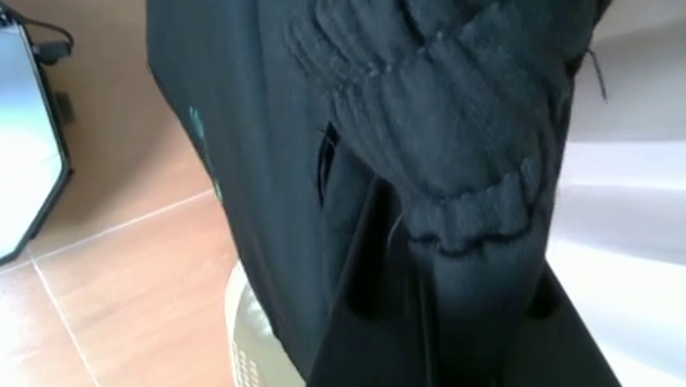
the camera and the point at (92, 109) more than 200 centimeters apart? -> Nope.
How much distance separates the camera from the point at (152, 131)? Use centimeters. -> 111.1 centimeters.
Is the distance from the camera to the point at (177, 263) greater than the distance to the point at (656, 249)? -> Yep.
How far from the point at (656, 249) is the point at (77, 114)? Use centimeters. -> 109.4 centimeters.
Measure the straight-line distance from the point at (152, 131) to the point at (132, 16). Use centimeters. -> 24.4 centimeters.
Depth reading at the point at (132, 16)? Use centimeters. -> 108.1 centimeters.
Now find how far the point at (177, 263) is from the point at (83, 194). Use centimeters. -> 24.0 centimeters.
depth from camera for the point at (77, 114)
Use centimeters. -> 107.1 centimeters.
